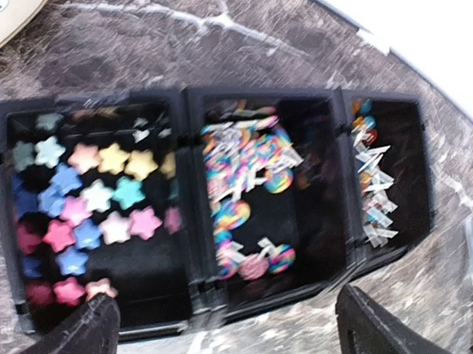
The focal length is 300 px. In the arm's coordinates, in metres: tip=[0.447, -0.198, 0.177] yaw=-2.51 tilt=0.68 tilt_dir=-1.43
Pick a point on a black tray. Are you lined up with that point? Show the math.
Black tray: at (173, 292)
Going straight down, the gripper lands at: (160, 246)
Error right in the picture ~ 0.009 m
Error up in the picture ~ -0.040 m
Picture right, in the arm's axes = (cos(yaw), sin(yaw)) = (cos(-2.51), sin(-2.51)) = (-0.807, -0.590)
Picture up, in the arm's axes = (-sin(yaw), cos(yaw)) = (0.590, -0.807)
Move = error right * picture right + error up * picture up = 0.009 * (-0.807, -0.590) + (-0.040) * (0.590, -0.807) = (-0.031, 0.027) m
New position = tip + move = (0.447, -0.198) + (-0.031, 0.027) = (0.416, -0.171) m
Distance to move = sqrt((-0.031)**2 + 0.027**2) = 0.041 m
Lined up (within 0.02 m)? 0.041 >= 0.02, so no
